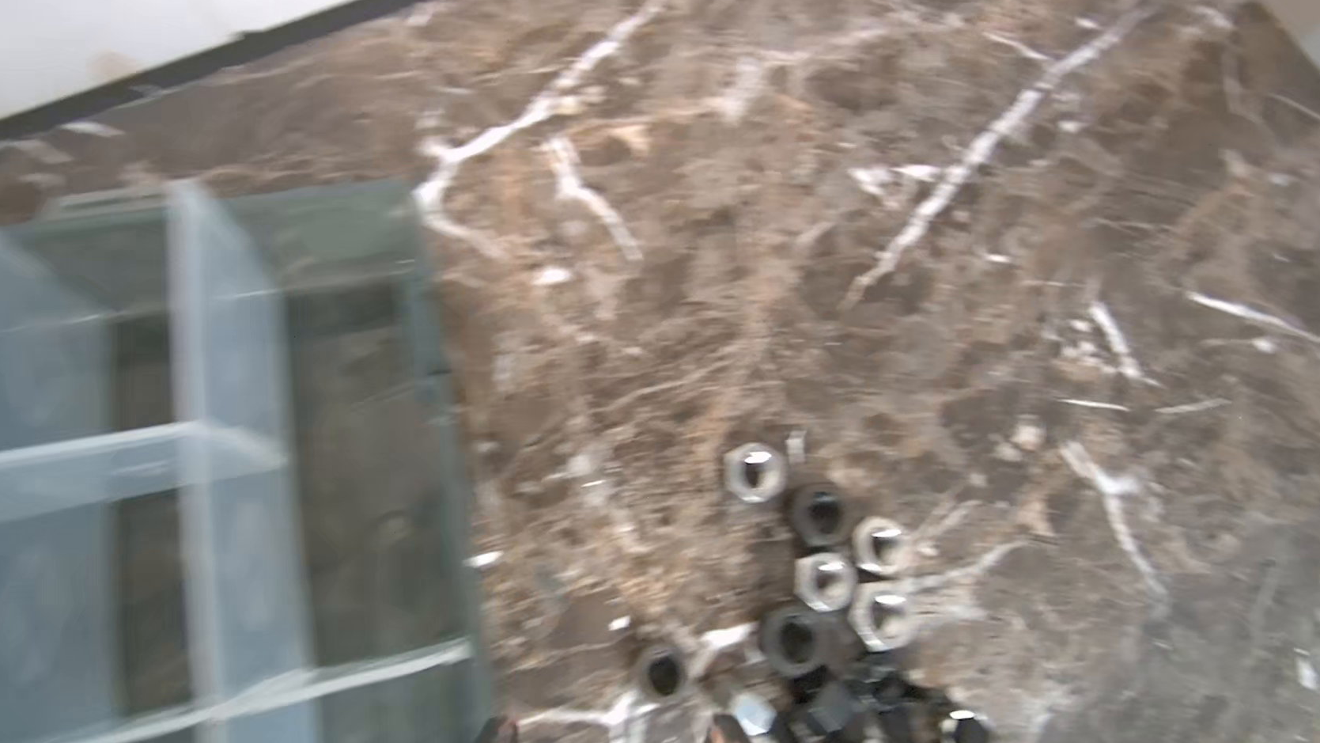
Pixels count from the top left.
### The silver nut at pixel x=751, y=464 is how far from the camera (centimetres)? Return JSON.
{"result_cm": 22.0}

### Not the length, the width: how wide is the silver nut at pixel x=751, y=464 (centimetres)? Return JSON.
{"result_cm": 2.6}

